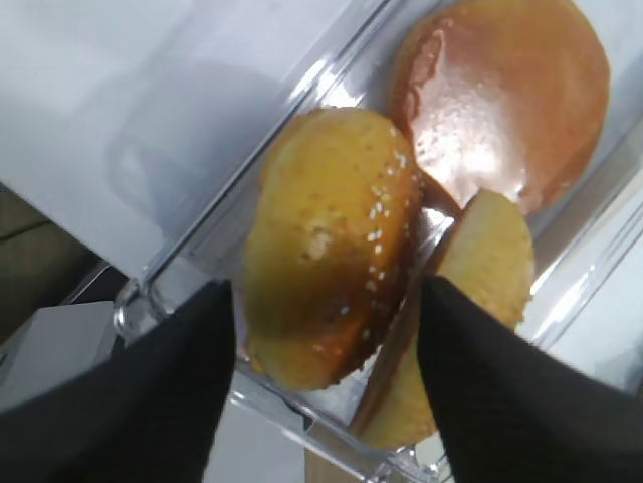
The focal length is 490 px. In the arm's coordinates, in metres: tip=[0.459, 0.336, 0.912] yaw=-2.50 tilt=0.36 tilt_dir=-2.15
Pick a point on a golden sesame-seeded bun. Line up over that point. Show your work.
Golden sesame-seeded bun: pixel (333, 242)
Going straight down, the gripper lands at: (324, 329)
Gap right in the picture ≈ 0.003 m
Gap up in the picture ≈ 0.022 m
Picture right, in the arm's axes = (cos(yaw), sin(yaw)) = (cos(-2.50), sin(-2.50)) = (-0.801, -0.598)
Picture up, in the arm's axes = (-sin(yaw), cos(yaw)) = (0.598, -0.801)
Move = gap right * picture right + gap up * picture up = 0.003 * (-0.801, -0.598) + 0.022 * (0.598, -0.801) = (0.011, -0.019) m
New position = tip + move = (0.459, 0.336) + (0.011, -0.019) = (0.470, 0.317) m
Length of the move = sqrt(0.011^2 + (-0.019)^2) = 0.022 m
Lined up already (within 0.02 m)? 0.022 >= 0.02, so no
